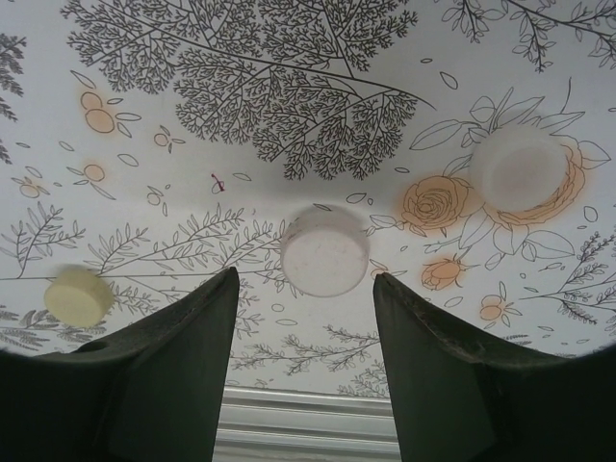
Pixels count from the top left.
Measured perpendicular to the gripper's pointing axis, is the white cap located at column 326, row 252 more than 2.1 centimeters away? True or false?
False.
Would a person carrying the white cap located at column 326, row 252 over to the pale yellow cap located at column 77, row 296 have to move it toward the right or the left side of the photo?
Left.
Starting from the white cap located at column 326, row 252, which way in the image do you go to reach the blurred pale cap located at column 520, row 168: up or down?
Up.
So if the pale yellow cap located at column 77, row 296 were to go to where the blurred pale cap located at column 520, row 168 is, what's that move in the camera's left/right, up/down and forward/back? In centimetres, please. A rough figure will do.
Right: 19 centimeters / up: 6 centimeters / back: 5 centimeters.
